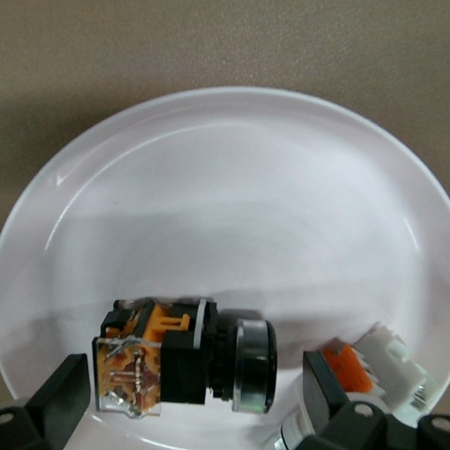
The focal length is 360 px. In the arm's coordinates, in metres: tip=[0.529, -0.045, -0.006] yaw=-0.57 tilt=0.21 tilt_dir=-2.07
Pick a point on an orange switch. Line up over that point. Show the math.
Orange switch: pixel (185, 353)
Going straight down, the gripper lands at: (195, 358)
Offset right in the image: about -0.002 m
Offset up in the image: about 0.025 m
Image right, in the arm's axes = (cos(yaw), sin(yaw)) = (cos(-0.57), sin(-0.57)) = (0.842, -0.540)
Image up, in the arm's axes = (-sin(yaw), cos(yaw)) = (0.540, 0.842)
Move = offset right * image right + offset up * image up = -0.002 * (0.842, -0.540) + 0.025 * (0.540, 0.842) = (0.012, 0.022) m
Goal = tip + move = (0.529, -0.045) + (0.012, 0.022) = (0.541, -0.023) m
Length of the move = sqrt(0.012^2 + 0.022^2) = 0.025 m
Lined up before moving (within 0.02 m)? 0.025 >= 0.02, so no
